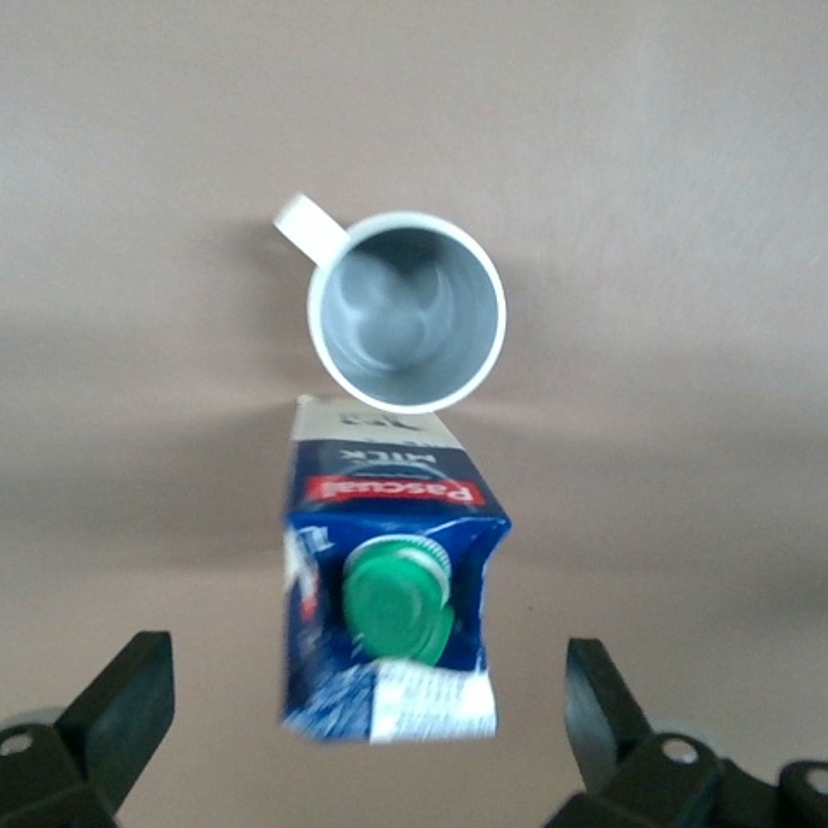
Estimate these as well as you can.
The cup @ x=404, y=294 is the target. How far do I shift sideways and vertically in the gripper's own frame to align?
0.6 centimetres to the right, 11.4 centimetres up.
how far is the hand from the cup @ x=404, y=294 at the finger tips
24.0 centimetres.
